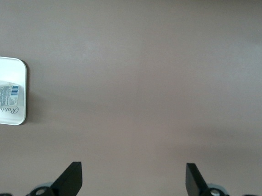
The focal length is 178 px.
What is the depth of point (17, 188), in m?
0.630
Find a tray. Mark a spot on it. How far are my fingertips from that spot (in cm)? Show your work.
Where the fingertips would meet: pixel (135, 167), depth ≈ 16.4 cm
Tray: pixel (14, 65), depth ≈ 56.6 cm
Ahead = object depth - fingertip depth = 56.6 - 16.4 = 40.2 cm
Right of the fingertips ≈ -41.9 cm
Down from the fingertips ≈ -17.9 cm
Total distance = √(ahead² + right² + down²) = √(40.2² + (-41.9)² + (-17.9)²) = 60.8 cm
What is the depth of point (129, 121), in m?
0.587
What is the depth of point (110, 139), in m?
0.597
